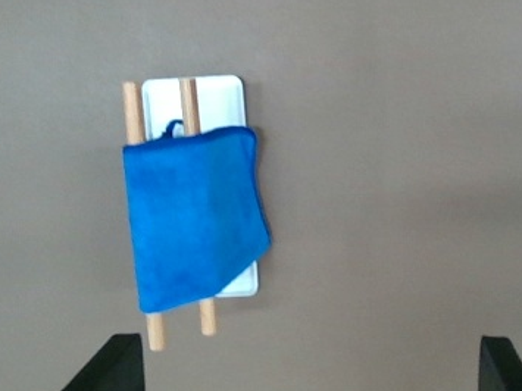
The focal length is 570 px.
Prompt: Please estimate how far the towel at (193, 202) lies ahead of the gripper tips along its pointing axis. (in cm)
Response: 34.3 cm.

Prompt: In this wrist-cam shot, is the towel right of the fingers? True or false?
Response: False.

